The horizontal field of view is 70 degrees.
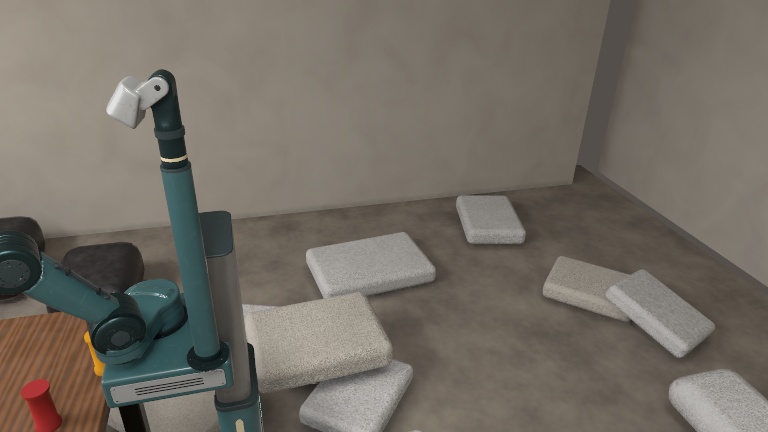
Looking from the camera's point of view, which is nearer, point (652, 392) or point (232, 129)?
point (652, 392)

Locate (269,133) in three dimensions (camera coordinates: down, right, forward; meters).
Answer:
(-0.562, -0.780, 3.746)

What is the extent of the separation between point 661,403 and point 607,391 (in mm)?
238

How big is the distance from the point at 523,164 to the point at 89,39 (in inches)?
123.79

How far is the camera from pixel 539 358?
2798mm

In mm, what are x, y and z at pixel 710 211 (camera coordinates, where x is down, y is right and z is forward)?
(-31, 2229, 3757)

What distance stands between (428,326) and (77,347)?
177.6 cm

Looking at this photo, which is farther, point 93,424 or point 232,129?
point 232,129

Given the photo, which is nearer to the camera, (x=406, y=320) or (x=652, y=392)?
(x=652, y=392)

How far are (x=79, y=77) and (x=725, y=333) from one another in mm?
3969

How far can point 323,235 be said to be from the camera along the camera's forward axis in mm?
3808

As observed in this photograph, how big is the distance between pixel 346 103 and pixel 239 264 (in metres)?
1.302

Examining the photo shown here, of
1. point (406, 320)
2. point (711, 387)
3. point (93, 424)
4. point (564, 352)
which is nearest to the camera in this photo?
point (93, 424)

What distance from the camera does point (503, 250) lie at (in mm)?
3694

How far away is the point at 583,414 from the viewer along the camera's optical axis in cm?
248.8

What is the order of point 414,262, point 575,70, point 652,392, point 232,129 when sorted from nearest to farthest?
point 652,392 → point 414,262 → point 232,129 → point 575,70

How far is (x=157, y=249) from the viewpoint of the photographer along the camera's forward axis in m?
3.601

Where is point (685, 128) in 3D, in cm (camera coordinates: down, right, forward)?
(-61.9, 213.1, 389.0)

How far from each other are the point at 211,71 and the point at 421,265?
1.786m

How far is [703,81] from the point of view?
3.699 m

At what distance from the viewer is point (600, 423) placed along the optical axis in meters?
2.446

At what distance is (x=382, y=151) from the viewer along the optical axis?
4035 mm

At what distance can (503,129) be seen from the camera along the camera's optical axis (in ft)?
13.835
